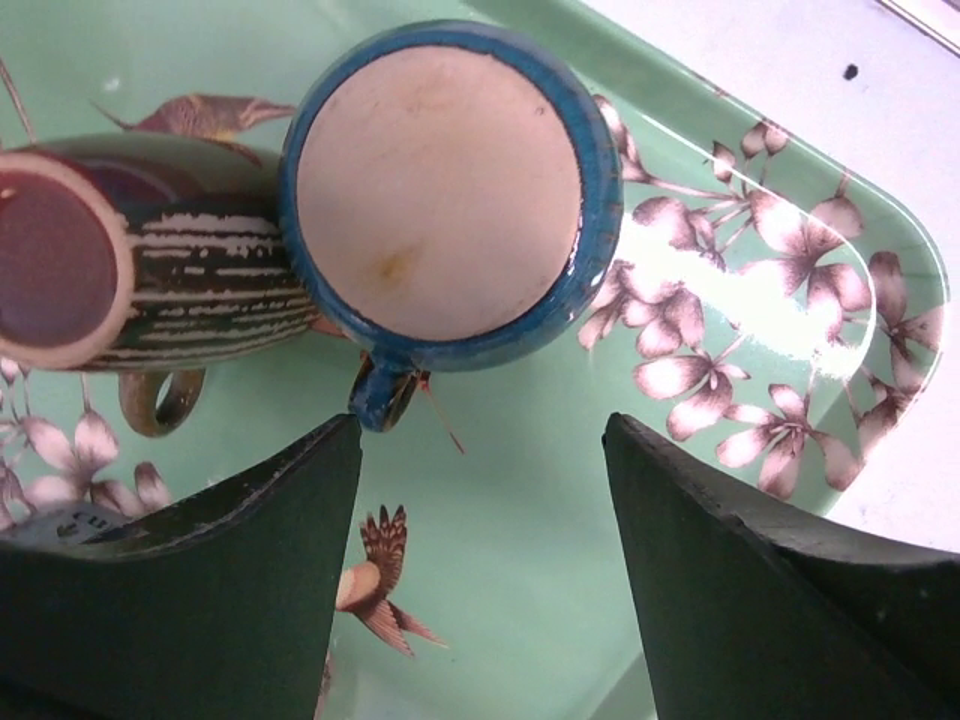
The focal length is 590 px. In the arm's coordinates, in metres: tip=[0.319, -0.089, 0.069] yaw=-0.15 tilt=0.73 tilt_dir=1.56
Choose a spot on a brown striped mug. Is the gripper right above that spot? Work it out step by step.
Brown striped mug: pixel (144, 266)
Going straight down, the gripper lands at: (501, 389)
Error right in the image ≈ -0.061 m
Error up in the image ≈ 0.042 m
Image right, in the arm's axes = (cos(yaw), sin(yaw)) = (cos(-0.15), sin(-0.15)) = (0.989, -0.149)
Image up, in the arm's axes = (-sin(yaw), cos(yaw)) = (0.149, 0.989)
Move = error right * image right + error up * image up = -0.061 * (0.989, -0.149) + 0.042 * (0.149, 0.989) = (-0.054, 0.051) m
Goal = tip + move = (0.319, -0.089) + (-0.054, 0.051) = (0.265, -0.038) m
Length of the move = sqrt((-0.054)^2 + 0.051^2) = 0.074 m
Lined up (within 0.02 m)? 0.074 >= 0.02, so no
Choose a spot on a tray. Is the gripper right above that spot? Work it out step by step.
Tray: pixel (515, 576)
Going straight down, the gripper lands at: (501, 389)
Error right in the image ≈ 0.005 m
Error up in the image ≈ -0.070 m
Image right, in the arm's axes = (cos(yaw), sin(yaw)) = (cos(-0.15), sin(-0.15)) = (0.989, -0.149)
Image up, in the arm's axes = (-sin(yaw), cos(yaw)) = (0.149, 0.989)
Move = error right * image right + error up * image up = 0.005 * (0.989, -0.149) + (-0.070) * (0.149, 0.989) = (-0.005, -0.070) m
Goal = tip + move = (0.319, -0.089) + (-0.005, -0.070) = (0.314, -0.159) m
Length of the move = sqrt((-0.005)^2 + (-0.070)^2) = 0.070 m
Lined up (within 0.02 m)? 0.070 >= 0.02, so no
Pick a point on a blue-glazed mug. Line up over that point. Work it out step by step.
Blue-glazed mug: pixel (452, 188)
Going straight down, the gripper lands at: (501, 389)
Error right in the image ≈ -0.005 m
Error up in the image ≈ 0.058 m
Image right, in the arm's axes = (cos(yaw), sin(yaw)) = (cos(-0.15), sin(-0.15)) = (0.989, -0.149)
Image up, in the arm's axes = (-sin(yaw), cos(yaw)) = (0.149, 0.989)
Move = error right * image right + error up * image up = -0.005 * (0.989, -0.149) + 0.058 * (0.149, 0.989) = (0.004, 0.058) m
Goal = tip + move = (0.319, -0.089) + (0.004, 0.058) = (0.323, -0.031) m
Length of the move = sqrt(0.004^2 + 0.058^2) = 0.058 m
Lined up already (within 0.02 m)? 0.058 >= 0.02, so no
